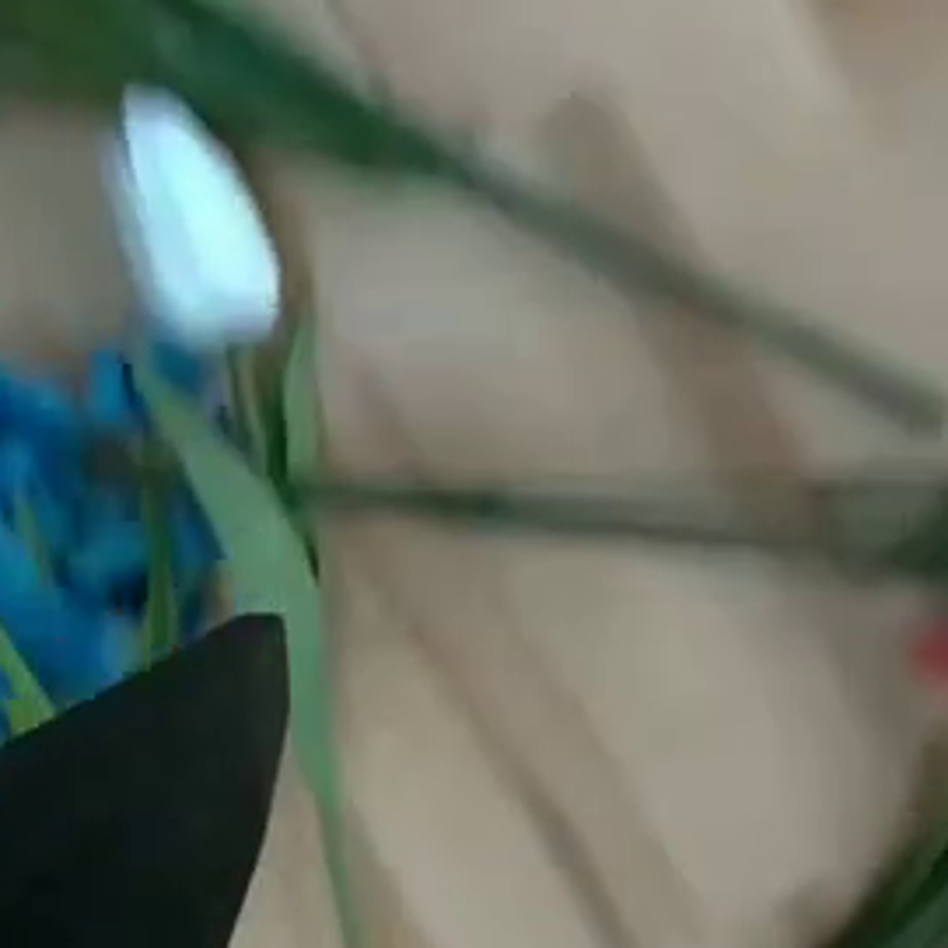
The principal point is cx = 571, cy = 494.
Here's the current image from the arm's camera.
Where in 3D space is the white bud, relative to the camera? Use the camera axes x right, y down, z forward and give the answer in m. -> [-0.072, -0.052, 0.223]
